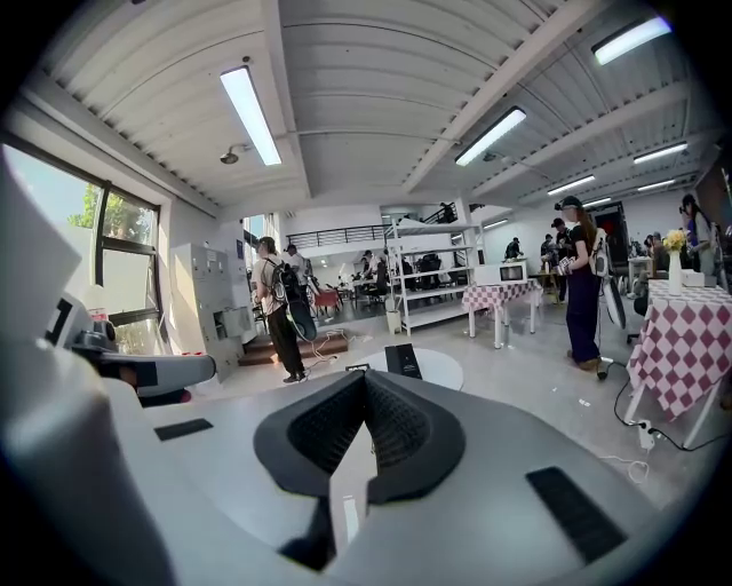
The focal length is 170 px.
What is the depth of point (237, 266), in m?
3.351
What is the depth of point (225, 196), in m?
2.322
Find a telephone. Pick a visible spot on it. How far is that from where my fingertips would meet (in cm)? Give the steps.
Where the fingertips would meet: pixel (356, 371), depth ≈ 10.7 cm
Telephone: pixel (403, 361), depth ≈ 62.9 cm
Forward = object depth − fingertip depth = 62.9 − 10.7 = 52.2 cm
Right of the fingertips ≈ 14.4 cm
Down from the fingertips ≈ 22.0 cm
Total distance = √(forward² + right² + down²) = √(52.2² + 14.4² + 22.0²) = 58.4 cm
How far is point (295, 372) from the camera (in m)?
1.819
